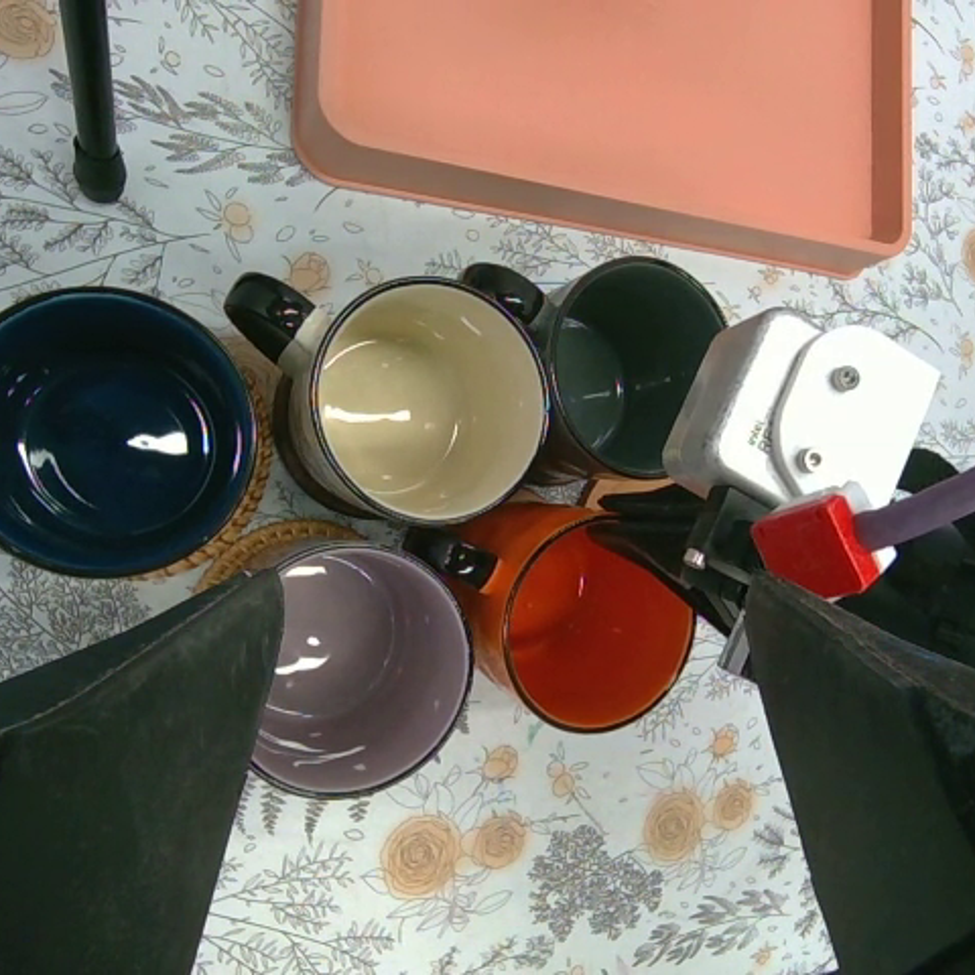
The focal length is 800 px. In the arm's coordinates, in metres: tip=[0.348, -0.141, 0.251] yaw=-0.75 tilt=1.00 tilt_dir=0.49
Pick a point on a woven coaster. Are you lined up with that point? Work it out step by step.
Woven coaster: pixel (283, 533)
Going straight down, the gripper lands at: (339, 563)
Offset right in the picture: about -0.004 m
Offset up in the picture: about 0.010 m
Picture right, in the arm's axes = (cos(yaw), sin(yaw)) = (cos(-0.75), sin(-0.75)) = (0.732, -0.682)
Picture up, in the arm's axes = (-sin(yaw), cos(yaw)) = (0.682, 0.732)
Move = offset right * picture right + offset up * picture up = -0.004 * (0.732, -0.682) + 0.010 * (0.682, 0.732) = (0.004, 0.010) m
Target = tip + move = (0.348, -0.141) + (0.004, 0.010) = (0.352, -0.131) m
Distance to move = sqrt(0.004^2 + 0.010^2) = 0.011 m
Lined up (within 0.02 m)? 0.011 < 0.02, so yes
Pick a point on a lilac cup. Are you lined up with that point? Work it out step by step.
Lilac cup: pixel (372, 661)
Going straight down, the gripper lands at: (339, 563)
Offset right in the picture: about 0.034 m
Offset up in the picture: about -0.046 m
Picture right, in the arm's axes = (cos(yaw), sin(yaw)) = (cos(-0.75), sin(-0.75)) = (0.732, -0.682)
Picture up, in the arm's axes = (-sin(yaw), cos(yaw)) = (0.682, 0.732)
Move = offset right * picture right + offset up * picture up = 0.034 * (0.732, -0.682) + (-0.046) * (0.682, 0.732) = (-0.006, -0.057) m
Target = tip + move = (0.348, -0.141) + (-0.006, -0.057) = (0.342, -0.198) m
Distance to move = sqrt((-0.006)^2 + (-0.057)^2) = 0.057 m
Lined up (within 0.02 m)? 0.057 >= 0.02, so no
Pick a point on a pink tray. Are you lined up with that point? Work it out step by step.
Pink tray: pixel (730, 126)
Going straight down, the gripper lands at: (339, 563)
Offset right in the picture: about 0.228 m
Offset up in the picture: about 0.234 m
Picture right, in the arm's axes = (cos(yaw), sin(yaw)) = (cos(-0.75), sin(-0.75)) = (0.732, -0.682)
Picture up, in the arm's axes = (-sin(yaw), cos(yaw)) = (0.682, 0.732)
Move = offset right * picture right + offset up * picture up = 0.228 * (0.732, -0.682) + 0.234 * (0.682, 0.732) = (0.326, 0.016) m
Target = tip + move = (0.348, -0.141) + (0.326, 0.016) = (0.674, -0.125) m
Distance to move = sqrt(0.326^2 + 0.016^2) = 0.326 m
Lined up (within 0.02 m)? 0.326 >= 0.02, so no
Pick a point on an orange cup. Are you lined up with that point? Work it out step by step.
Orange cup: pixel (575, 628)
Going straight down, the gripper lands at: (339, 563)
Offset right in the picture: about 0.123 m
Offset up in the picture: about -0.034 m
Picture right, in the arm's axes = (cos(yaw), sin(yaw)) = (cos(-0.75), sin(-0.75)) = (0.732, -0.682)
Picture up, in the arm's axes = (-sin(yaw), cos(yaw)) = (0.682, 0.732)
Move = offset right * picture right + offset up * picture up = 0.123 * (0.732, -0.682) + (-0.034) * (0.682, 0.732) = (0.067, -0.109) m
Target = tip + move = (0.348, -0.141) + (0.067, -0.109) = (0.415, -0.250) m
Distance to move = sqrt(0.067^2 + (-0.109)^2) = 0.128 m
Lined up (within 0.02 m)? 0.128 >= 0.02, so no
